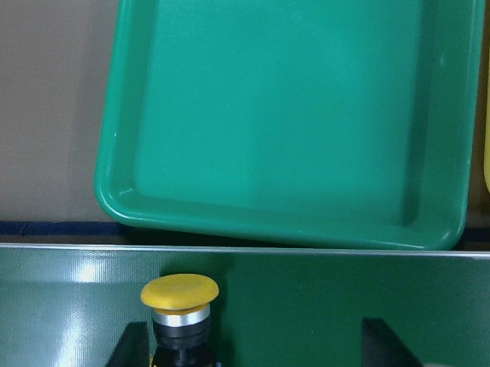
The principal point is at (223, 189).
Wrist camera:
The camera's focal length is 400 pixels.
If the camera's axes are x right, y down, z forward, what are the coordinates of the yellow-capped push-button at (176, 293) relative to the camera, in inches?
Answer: (-0.9, 2.0, 7.7)
